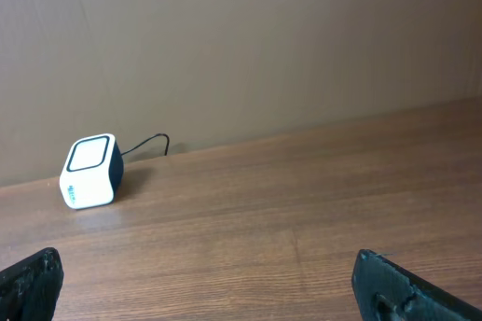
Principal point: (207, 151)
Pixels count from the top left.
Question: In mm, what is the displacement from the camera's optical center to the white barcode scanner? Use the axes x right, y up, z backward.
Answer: (-192, -27, -509)

